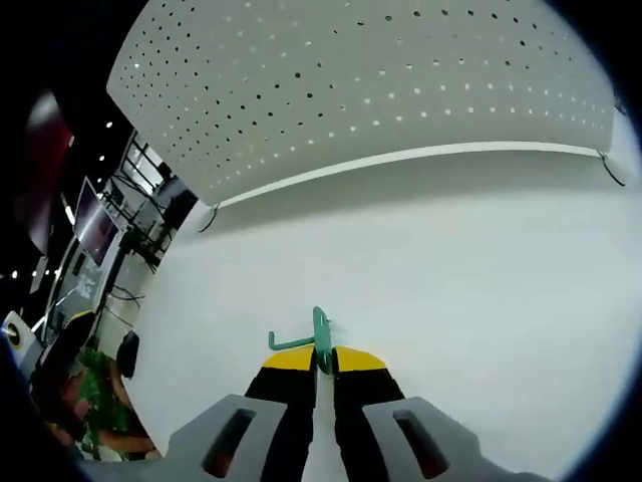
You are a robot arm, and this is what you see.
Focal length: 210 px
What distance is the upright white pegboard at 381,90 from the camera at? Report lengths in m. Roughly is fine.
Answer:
I'd estimate 0.15 m.
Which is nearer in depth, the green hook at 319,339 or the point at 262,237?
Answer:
Going with the green hook at 319,339.
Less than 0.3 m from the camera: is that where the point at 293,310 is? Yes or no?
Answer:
Yes
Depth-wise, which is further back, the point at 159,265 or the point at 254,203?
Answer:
That's the point at 159,265.
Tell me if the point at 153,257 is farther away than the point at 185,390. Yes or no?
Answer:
Yes
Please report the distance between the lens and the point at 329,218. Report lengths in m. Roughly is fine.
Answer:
The point at 329,218 sits about 0.21 m away.
